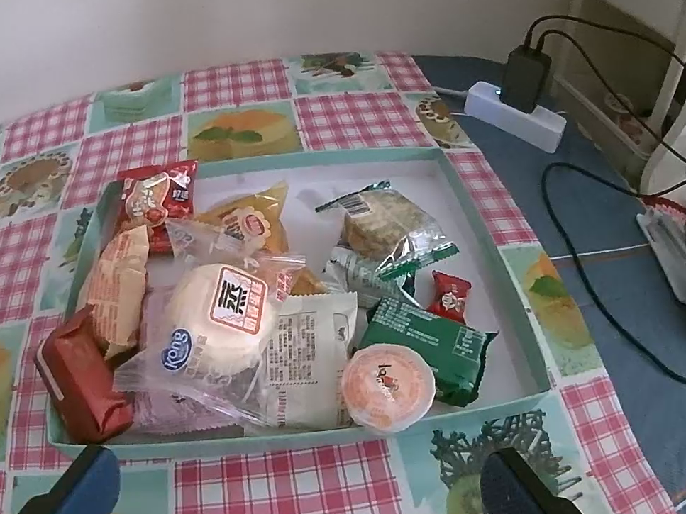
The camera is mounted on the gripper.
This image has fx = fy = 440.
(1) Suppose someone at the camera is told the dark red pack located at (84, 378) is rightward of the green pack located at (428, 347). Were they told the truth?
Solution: no
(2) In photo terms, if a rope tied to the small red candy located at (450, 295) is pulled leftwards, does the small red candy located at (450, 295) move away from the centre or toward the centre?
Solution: toward the centre
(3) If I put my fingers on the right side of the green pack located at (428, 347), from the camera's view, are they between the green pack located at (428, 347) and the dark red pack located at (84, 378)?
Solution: no
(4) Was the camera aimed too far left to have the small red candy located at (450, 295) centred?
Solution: yes
